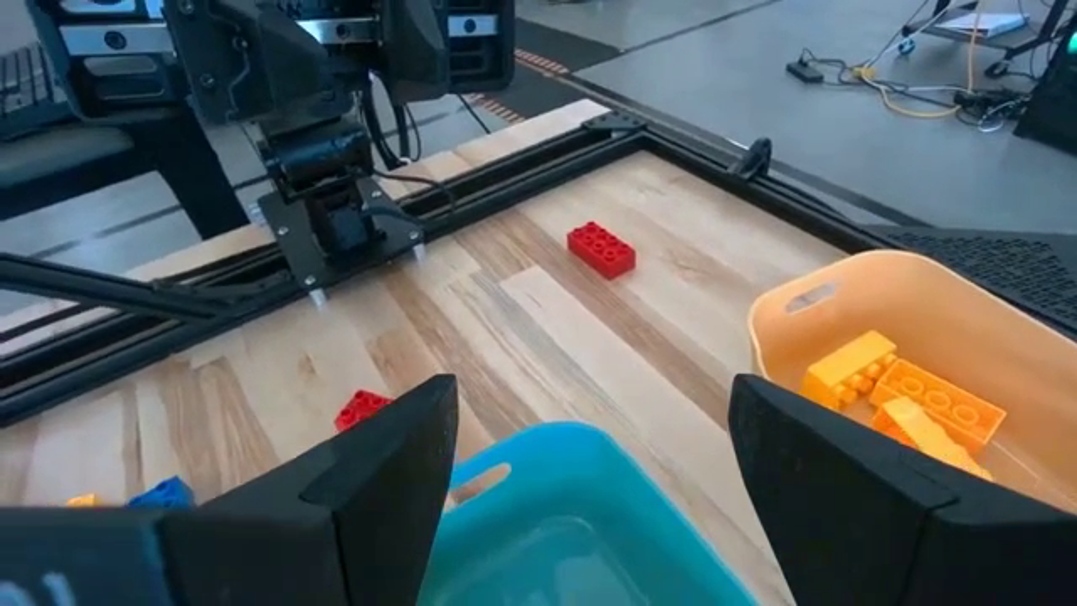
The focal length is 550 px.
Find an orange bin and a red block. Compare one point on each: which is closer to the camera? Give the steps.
Orange bin: at (884, 292), depth ~ 37.6 cm
Red block: at (596, 244), depth ~ 50.3 cm
Comparison: 37.6 < 50.3
Closer: orange bin
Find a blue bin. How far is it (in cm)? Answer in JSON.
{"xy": [574, 536], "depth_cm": 31.9}
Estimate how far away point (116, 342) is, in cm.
47.5
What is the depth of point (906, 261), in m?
0.36
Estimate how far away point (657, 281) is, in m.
0.49
